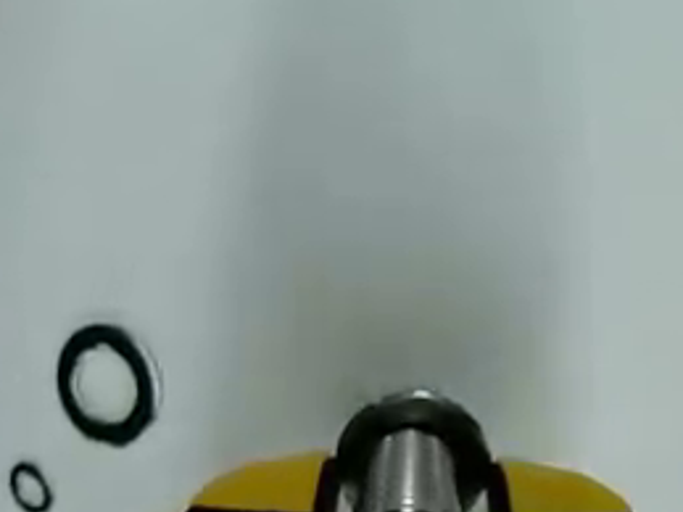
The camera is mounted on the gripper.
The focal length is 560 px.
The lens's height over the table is 144mm.
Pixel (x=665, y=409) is 0mm above the table.
